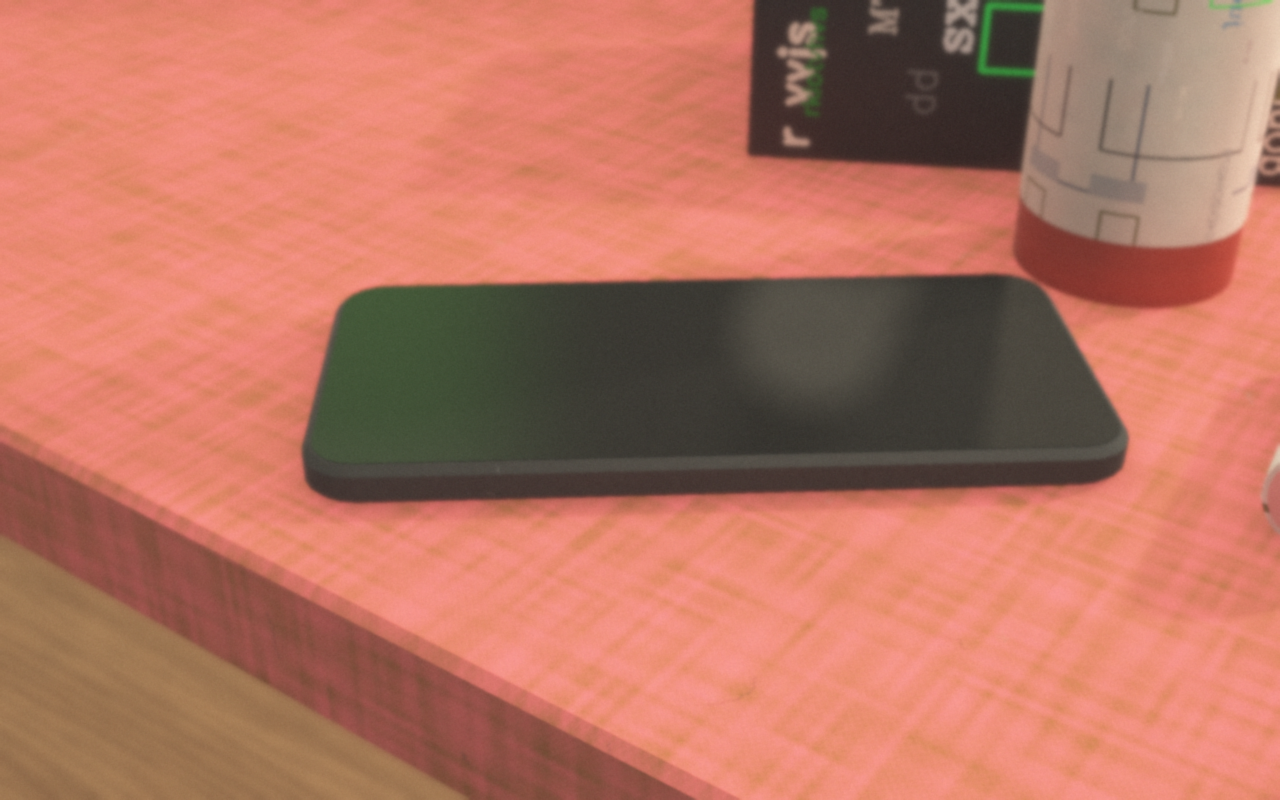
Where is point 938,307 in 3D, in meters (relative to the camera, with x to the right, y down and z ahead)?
(0.062, -0.019, 0.331)

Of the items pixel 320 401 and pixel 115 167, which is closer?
pixel 320 401

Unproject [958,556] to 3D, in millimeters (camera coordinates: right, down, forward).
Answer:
(54, 27, 271)

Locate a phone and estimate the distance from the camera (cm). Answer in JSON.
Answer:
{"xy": [704, 389], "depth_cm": 30.2}

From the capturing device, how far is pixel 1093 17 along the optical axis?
324 mm

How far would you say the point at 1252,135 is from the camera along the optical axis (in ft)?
1.097

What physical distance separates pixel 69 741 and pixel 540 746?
1341mm

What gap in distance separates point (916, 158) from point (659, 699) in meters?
0.216

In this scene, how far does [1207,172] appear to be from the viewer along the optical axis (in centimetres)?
33.2

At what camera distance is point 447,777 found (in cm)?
26.2

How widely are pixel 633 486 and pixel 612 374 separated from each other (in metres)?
0.032

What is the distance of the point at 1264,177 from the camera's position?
40.3cm

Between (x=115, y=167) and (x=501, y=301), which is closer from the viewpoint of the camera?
(x=501, y=301)

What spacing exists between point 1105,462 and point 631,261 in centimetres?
12.6

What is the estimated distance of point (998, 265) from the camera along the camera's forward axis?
36.7cm

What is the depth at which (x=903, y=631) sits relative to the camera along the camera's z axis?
25.4 centimetres

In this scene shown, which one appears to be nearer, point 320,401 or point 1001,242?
point 320,401

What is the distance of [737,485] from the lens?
28.4 centimetres
